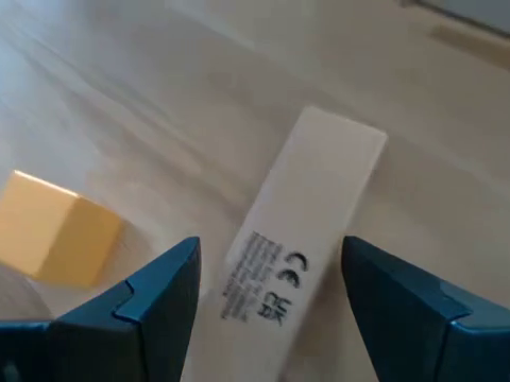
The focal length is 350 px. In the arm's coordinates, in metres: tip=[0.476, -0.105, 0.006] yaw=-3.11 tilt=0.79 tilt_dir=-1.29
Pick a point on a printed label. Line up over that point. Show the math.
Printed label: at (265, 278)
Where the gripper would land: (277, 253)
Error right in the image ~ -0.005 m
Error up in the image ~ -0.008 m
Image right, in the arm's axes = (cos(yaw), sin(yaw)) = (cos(-3.11), sin(-3.11)) = (-1.000, -0.032)
Image up, in the arm's axes = (-sin(yaw), cos(yaw)) = (0.032, -1.000)
Move = error right * image right + error up * image up = -0.005 * (-1.000, -0.032) + (-0.008) * (0.032, -1.000) = (0.005, 0.008) m
Goal = tip + move = (0.476, -0.105) + (0.005, 0.008) = (0.481, -0.097) m
Length of the move = sqrt(0.005**2 + 0.008**2) = 0.009 m
Lined up to begin with (within 0.02 m)? 0.009 < 0.02, so yes
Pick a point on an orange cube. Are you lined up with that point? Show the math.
Orange cube: at (50, 229)
Where the gripper would land: (277, 253)
Error right in the image ~ -0.069 m
Error up in the image ~ 0.005 m
Image right, in the arm's axes = (cos(yaw), sin(yaw)) = (cos(-3.11), sin(-3.11)) = (-1.000, -0.032)
Image up, in the arm's axes = (-sin(yaw), cos(yaw)) = (0.032, -1.000)
Move = error right * image right + error up * image up = -0.069 * (-1.000, -0.032) + 0.005 * (0.032, -1.000) = (0.069, -0.003) m
Goal = tip + move = (0.476, -0.105) + (0.069, -0.003) = (0.545, -0.108) m
Length of the move = sqrt(0.069**2 + (-0.003)**2) = 0.069 m
Lined up (within 0.02 m)? 0.069 >= 0.02, so no
